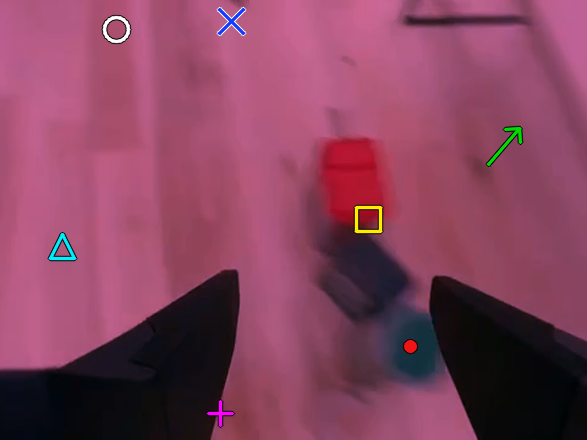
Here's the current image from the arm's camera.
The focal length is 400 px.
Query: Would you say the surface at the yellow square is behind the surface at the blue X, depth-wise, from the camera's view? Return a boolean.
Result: False
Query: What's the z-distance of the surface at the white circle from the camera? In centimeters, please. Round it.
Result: 41
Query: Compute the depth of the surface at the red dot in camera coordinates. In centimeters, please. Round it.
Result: 22
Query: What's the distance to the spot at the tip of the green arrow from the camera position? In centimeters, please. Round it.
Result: 42
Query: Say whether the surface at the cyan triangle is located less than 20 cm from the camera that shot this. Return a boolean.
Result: False
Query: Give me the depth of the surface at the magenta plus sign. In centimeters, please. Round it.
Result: 29
